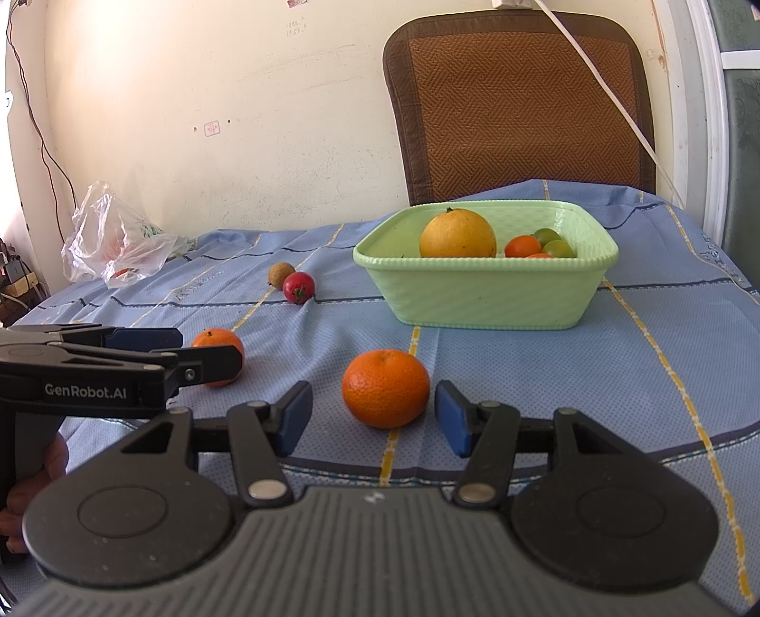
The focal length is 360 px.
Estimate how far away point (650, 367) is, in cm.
15.3
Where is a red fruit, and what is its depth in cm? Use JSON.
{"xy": [299, 285], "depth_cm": 29.2}
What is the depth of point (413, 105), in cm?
42.2
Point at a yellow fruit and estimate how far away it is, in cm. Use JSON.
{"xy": [457, 232], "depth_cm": 25.7}
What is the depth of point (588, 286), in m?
0.176
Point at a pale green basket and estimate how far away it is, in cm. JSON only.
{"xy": [463, 292], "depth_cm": 20.4}
